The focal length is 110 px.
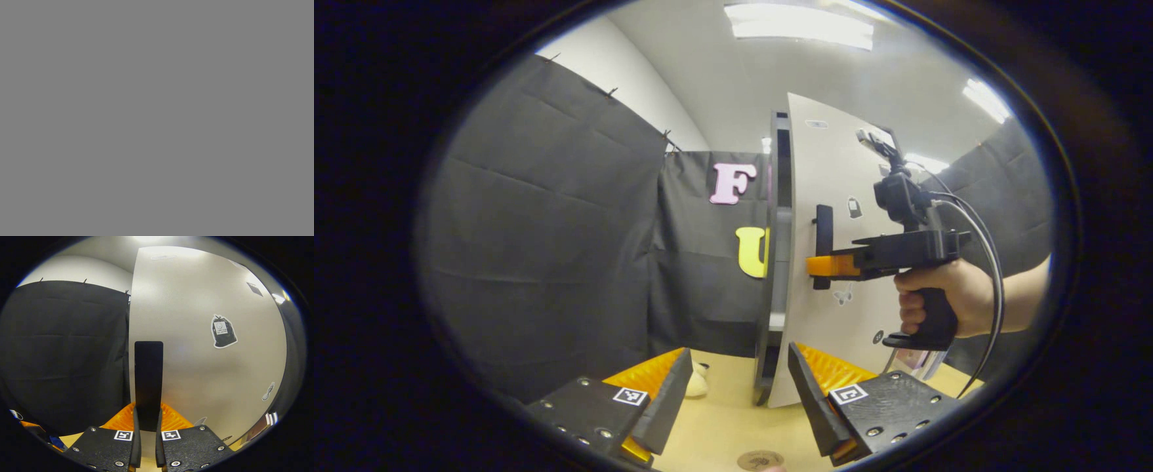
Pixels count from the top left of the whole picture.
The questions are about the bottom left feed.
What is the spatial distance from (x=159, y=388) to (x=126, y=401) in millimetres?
818

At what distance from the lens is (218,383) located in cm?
12.4

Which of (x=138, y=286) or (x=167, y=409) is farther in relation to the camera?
(x=138, y=286)

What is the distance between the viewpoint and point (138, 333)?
14.9cm

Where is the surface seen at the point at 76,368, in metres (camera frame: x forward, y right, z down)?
(0.528, -0.522, 0.108)

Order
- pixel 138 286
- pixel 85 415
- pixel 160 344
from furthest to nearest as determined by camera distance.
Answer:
pixel 85 415, pixel 138 286, pixel 160 344

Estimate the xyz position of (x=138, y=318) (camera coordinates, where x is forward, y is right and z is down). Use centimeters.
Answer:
(15.0, -2.7, -6.2)

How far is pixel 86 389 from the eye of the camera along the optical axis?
57.5 cm

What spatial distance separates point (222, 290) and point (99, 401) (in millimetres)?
916

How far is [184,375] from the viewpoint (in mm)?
137

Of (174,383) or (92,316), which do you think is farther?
(92,316)

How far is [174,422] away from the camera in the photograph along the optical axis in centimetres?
8.3

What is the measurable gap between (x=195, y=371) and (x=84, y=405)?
795 millimetres

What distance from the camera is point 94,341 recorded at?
24.48 inches

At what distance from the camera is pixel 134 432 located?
62 millimetres

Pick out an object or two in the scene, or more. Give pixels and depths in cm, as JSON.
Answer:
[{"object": "cabinet door", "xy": [199, 334], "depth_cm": 13.2}, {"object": "largest sticker", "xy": [223, 331], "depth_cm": 12.0}]

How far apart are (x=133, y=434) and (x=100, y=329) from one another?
0.760 meters

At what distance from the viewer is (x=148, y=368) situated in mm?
111
